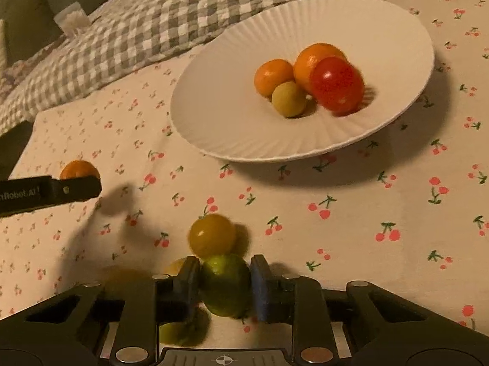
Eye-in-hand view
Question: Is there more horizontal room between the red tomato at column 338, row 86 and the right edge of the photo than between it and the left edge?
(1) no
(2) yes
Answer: (1) no

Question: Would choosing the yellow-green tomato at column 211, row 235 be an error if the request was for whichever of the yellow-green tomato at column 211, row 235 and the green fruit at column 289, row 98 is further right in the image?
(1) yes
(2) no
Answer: (1) yes

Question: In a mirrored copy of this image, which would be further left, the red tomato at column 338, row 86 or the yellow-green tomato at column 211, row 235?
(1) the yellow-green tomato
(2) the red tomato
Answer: (2) the red tomato

